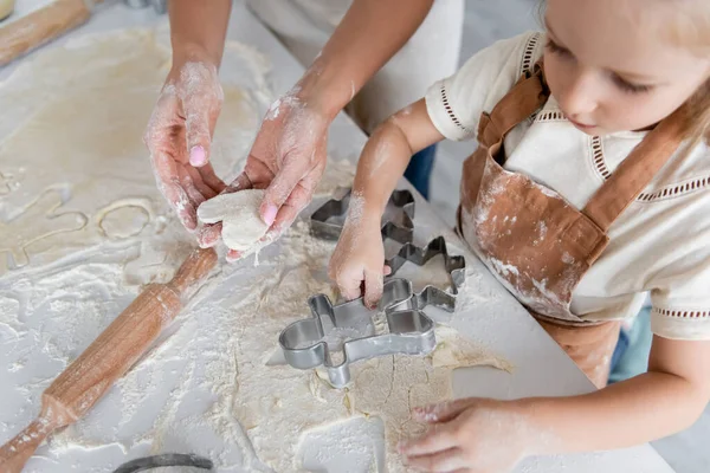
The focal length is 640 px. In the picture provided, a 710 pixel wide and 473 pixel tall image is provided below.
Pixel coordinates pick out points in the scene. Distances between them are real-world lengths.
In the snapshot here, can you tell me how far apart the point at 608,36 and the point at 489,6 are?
7.19 feet

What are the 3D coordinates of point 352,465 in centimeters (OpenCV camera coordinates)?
(0, 25, 69)

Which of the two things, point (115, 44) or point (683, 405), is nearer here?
point (683, 405)

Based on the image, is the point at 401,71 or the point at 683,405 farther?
the point at 401,71

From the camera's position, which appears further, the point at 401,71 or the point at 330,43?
the point at 401,71

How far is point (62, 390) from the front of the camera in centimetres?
72

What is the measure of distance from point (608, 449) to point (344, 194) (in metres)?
0.49

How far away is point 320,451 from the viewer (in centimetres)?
71

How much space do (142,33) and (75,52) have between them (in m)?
0.14

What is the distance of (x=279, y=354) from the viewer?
31.2 inches

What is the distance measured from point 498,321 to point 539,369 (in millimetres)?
80

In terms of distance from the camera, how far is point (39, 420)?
716 mm

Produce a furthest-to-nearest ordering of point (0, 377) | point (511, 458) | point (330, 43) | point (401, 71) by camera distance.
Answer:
point (401, 71) → point (330, 43) → point (0, 377) → point (511, 458)

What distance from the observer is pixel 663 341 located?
71cm

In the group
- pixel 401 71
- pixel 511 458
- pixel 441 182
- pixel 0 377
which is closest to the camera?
pixel 511 458

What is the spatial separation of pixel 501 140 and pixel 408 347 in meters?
0.33

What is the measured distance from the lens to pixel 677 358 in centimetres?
70

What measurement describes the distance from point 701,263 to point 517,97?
1.04 ft

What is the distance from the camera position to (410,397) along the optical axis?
0.74 m

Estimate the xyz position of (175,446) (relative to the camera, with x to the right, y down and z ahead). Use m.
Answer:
(-0.20, 0.24, 0.72)

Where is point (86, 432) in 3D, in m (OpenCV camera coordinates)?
(-0.31, 0.23, 0.73)

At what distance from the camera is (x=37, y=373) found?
0.79 meters

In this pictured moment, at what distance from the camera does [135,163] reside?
1.06 m
